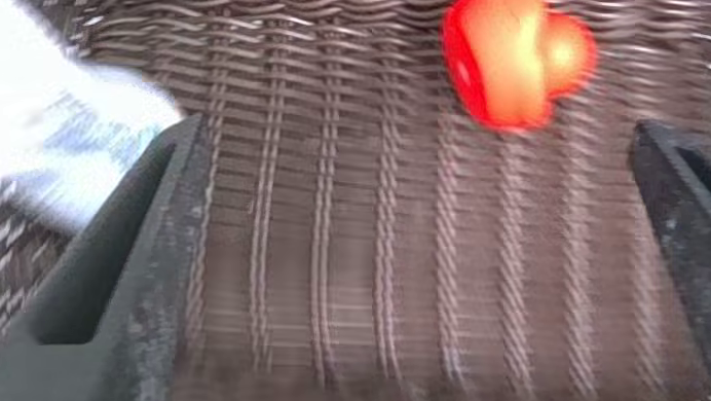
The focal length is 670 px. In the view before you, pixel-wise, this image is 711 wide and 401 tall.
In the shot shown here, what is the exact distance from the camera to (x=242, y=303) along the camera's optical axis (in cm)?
23.6

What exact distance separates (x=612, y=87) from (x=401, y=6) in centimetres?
8.5

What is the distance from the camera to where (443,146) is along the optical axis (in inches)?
9.52

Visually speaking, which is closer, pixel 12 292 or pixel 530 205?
pixel 12 292

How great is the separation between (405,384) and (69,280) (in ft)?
0.525

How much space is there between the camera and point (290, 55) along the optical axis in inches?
9.68

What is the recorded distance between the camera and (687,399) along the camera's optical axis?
8.83 inches

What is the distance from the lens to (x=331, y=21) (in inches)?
9.73

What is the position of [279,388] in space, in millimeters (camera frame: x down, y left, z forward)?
(62, 25, 224)

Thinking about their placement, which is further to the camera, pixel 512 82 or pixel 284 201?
pixel 284 201

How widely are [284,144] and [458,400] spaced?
107 millimetres

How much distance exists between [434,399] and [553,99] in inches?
4.54

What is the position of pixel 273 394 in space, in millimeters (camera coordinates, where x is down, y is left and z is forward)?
(62, 26, 220)

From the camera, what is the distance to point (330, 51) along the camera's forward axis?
24.6 cm

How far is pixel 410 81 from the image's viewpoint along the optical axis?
245mm

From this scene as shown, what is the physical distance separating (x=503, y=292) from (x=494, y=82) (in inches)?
2.95

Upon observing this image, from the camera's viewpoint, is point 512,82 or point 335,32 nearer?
point 512,82

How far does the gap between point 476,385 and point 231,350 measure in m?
0.085

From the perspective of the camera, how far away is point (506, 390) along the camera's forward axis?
0.752 feet

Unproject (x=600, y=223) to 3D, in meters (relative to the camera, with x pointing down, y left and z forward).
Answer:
(0.008, -0.088, 0.237)

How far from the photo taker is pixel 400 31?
0.809 feet
